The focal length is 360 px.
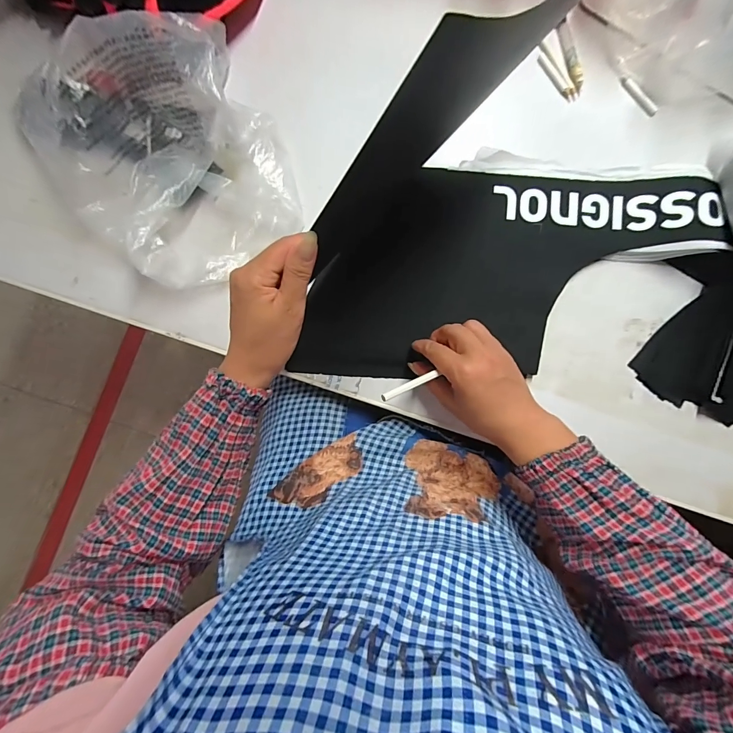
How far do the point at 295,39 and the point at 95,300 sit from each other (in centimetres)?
43.6

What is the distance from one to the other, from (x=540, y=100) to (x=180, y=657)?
24.78 inches

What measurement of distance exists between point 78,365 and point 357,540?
1.394m

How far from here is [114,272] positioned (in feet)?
1.399

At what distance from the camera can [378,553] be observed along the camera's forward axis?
0.880 feet

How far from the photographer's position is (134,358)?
1189 millimetres

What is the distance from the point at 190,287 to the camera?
0.411 m

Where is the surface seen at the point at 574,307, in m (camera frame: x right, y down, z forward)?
(0.237, -0.066, 0.410)

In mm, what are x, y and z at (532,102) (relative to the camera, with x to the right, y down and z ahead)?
(205, -325, 445)

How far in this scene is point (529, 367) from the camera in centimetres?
40.5

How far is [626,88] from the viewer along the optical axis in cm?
45.4

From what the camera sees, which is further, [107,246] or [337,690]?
[107,246]

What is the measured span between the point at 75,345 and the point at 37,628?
1343 millimetres

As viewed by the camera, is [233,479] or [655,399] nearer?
[233,479]

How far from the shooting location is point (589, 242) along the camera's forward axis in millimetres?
419

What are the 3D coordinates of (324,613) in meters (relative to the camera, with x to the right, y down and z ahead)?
(-0.024, 0.139, 0.198)

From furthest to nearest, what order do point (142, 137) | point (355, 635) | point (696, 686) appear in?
point (142, 137)
point (696, 686)
point (355, 635)

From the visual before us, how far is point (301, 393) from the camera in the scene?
1.461 feet

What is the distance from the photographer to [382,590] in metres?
0.219

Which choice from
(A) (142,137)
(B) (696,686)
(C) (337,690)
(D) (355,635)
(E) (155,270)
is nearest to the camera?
(C) (337,690)

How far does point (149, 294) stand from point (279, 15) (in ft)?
1.391

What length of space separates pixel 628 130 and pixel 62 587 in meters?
0.734
